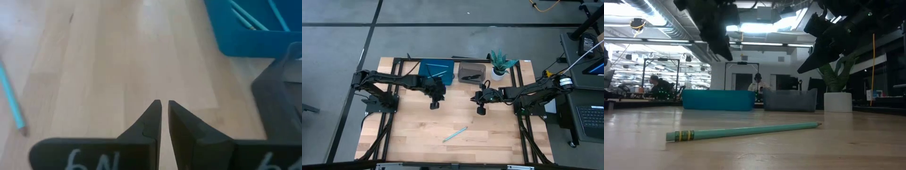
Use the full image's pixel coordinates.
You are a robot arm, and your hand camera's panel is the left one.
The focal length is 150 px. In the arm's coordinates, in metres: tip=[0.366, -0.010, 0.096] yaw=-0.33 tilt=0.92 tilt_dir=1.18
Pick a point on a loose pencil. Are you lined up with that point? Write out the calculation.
Loose pencil: at (11, 102)
Going straight down, the gripper lands at: (152, 140)
Gap right in the picture ≈ -0.186 m
Gap up in the picture ≈ 0.041 m
Picture right, in the arm's axes = (cos(yaw), sin(yaw)) = (cos(-0.33), sin(-0.33)) = (0.946, -0.324)
Picture up, in the arm's axes = (-sin(yaw), cos(yaw)) = (0.324, 0.946)
Move = gap right * picture right + gap up * picture up = -0.186 * (0.946, -0.324) + 0.041 * (0.324, 0.946) = (-0.163, 0.099) m
Goal = tip + move = (0.366, -0.010) + (-0.163, 0.099) = (0.203, 0.089) m
Distance to move = sqrt((-0.163)^2 + 0.099^2) = 0.191 m
Lined up (within 0.02 m)? 0.191 >= 0.02, so no
